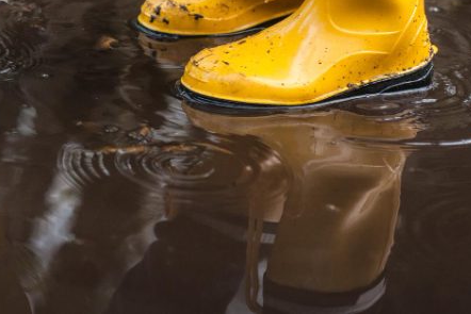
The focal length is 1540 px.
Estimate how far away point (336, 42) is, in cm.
124.7
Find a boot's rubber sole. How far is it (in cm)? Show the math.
Pixel: (357, 93)
Endpoints: (180, 97), (429, 82)
Size in pixels = sqrt((429 - 180)**2 + (97 - 82)**2) = 249 px
True size ~ 20.3 cm
Distance = focal length * true size / size in pixels = 1540 * 20.3 / 249 = 125.6 cm
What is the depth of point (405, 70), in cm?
124.9
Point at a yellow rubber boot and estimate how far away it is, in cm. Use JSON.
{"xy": [341, 6], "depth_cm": 124.4}
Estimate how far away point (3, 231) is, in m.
1.020
